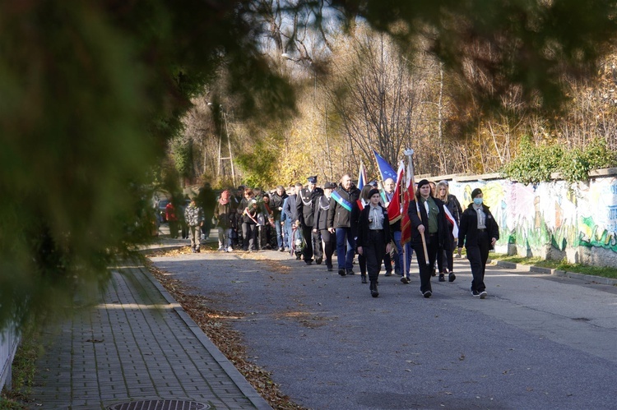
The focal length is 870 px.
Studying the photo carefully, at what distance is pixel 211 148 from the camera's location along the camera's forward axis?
122 inches

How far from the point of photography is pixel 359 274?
18859 millimetres

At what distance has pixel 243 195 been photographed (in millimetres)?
2977

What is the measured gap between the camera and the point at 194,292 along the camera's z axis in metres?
16.3

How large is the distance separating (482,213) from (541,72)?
11.8 m

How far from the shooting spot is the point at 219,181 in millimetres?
2814

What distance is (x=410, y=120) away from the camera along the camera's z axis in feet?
14.3

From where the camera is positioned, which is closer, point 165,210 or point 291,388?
point 165,210

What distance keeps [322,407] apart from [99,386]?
1.95 metres

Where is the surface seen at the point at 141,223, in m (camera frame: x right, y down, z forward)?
(-0.43, 0.05, 2.24)

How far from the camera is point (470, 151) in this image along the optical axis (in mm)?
3836

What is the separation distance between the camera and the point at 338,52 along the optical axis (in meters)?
3.02

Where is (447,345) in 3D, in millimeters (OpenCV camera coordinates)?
(1591, 1605, 9875)

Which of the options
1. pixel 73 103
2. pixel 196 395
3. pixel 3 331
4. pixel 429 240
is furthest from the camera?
pixel 429 240

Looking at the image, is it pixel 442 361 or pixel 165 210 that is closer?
pixel 165 210

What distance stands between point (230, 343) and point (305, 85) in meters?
7.66

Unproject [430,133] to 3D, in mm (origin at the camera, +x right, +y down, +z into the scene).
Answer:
(534, -313, 3781)

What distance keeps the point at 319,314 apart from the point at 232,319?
1.29m

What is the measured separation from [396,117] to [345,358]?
427cm

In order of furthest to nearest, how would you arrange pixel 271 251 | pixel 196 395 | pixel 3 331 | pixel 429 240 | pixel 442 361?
pixel 271 251, pixel 429 240, pixel 442 361, pixel 196 395, pixel 3 331

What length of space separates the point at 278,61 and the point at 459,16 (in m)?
0.82

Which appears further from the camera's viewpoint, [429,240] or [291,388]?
[429,240]

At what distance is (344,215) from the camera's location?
19031mm
